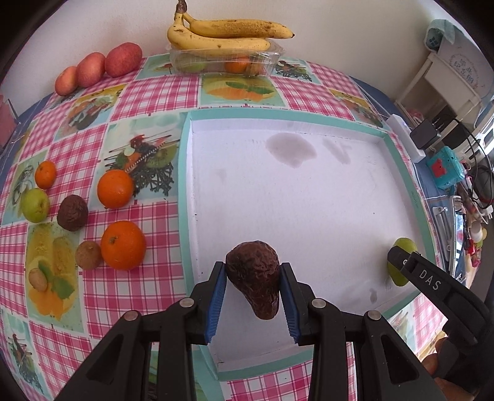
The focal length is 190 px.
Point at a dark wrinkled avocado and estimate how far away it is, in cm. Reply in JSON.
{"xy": [253, 263], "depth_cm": 10.5}
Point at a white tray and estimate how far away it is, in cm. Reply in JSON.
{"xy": [332, 216], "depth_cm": 17.9}
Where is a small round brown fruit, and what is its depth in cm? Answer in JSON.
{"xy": [88, 252], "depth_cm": 10.9}
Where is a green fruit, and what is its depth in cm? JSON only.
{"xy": [405, 244], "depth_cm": 15.6}
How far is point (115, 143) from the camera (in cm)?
16.9
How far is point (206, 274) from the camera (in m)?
0.140
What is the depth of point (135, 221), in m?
0.147
